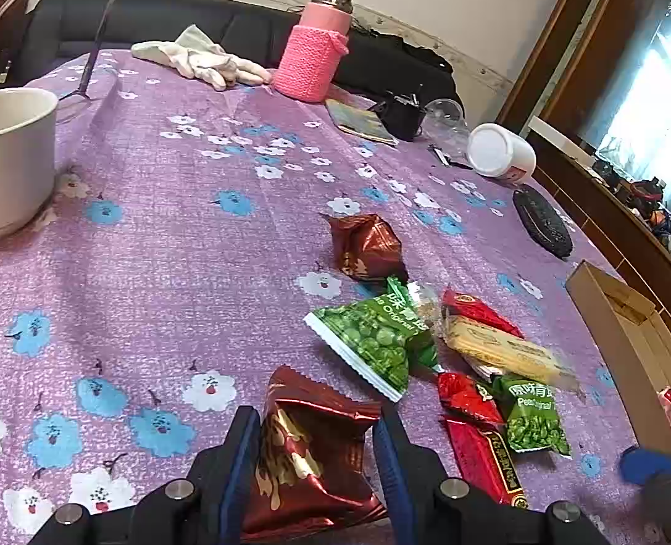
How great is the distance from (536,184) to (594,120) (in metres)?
1.05

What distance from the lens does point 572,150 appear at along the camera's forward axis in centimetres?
118.6

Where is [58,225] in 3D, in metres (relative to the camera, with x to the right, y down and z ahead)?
(-0.143, -0.029, 0.159)

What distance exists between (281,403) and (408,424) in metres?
0.08

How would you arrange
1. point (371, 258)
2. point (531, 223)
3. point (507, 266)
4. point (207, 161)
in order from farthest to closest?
1. point (531, 223)
2. point (507, 266)
3. point (207, 161)
4. point (371, 258)

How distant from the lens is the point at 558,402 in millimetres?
216

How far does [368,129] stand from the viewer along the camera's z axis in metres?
0.48

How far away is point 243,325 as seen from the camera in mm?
170

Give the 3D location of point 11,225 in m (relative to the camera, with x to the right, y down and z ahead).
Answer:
(-0.165, -0.031, 0.142)

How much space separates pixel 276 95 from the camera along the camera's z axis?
1.569 feet

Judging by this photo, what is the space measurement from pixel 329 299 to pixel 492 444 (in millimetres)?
113

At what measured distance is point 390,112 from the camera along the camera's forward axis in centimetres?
52.5

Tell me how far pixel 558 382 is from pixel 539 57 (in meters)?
1.78

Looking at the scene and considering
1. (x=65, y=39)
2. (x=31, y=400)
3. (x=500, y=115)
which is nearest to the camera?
(x=31, y=400)

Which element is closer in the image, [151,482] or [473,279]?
[151,482]

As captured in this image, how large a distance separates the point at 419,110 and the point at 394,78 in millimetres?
1072

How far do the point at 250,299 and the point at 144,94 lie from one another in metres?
0.33

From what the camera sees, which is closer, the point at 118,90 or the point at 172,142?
the point at 172,142

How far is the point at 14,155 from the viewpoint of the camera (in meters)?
0.12

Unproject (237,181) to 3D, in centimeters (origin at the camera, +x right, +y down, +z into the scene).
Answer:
(-7.0, -6.7, 26.6)

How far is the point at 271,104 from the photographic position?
0.44 m

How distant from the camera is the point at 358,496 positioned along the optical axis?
0.325 ft

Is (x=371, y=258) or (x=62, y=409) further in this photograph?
(x=371, y=258)
